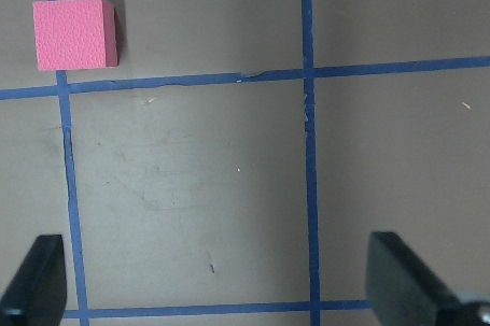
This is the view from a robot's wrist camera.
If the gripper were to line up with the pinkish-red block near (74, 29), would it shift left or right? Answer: left
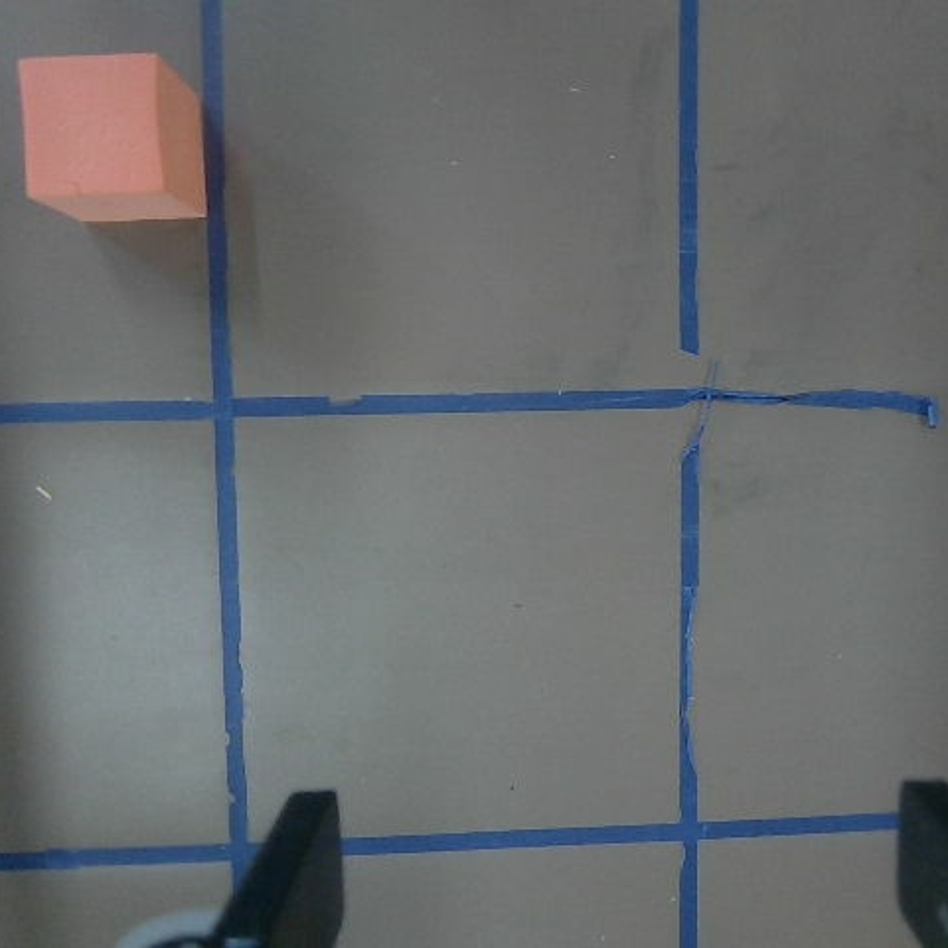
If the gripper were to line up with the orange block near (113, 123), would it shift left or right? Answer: left
